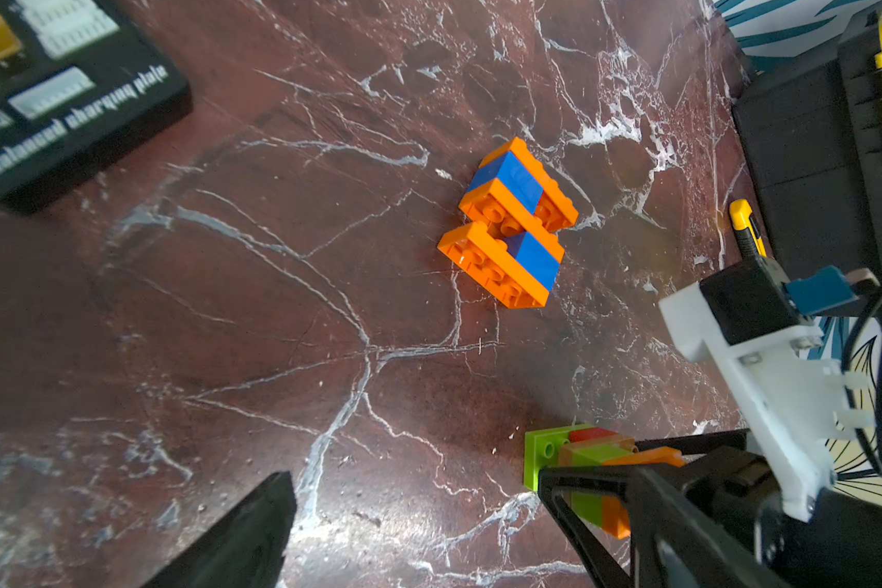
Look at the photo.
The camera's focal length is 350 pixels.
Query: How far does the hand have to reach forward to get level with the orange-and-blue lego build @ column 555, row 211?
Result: ~15.4 cm
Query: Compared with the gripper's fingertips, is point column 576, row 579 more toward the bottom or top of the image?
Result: bottom
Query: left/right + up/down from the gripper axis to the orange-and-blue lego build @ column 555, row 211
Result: 6.1 cm to the right; 3.0 cm up
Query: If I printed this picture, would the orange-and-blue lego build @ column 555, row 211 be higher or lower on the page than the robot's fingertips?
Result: higher
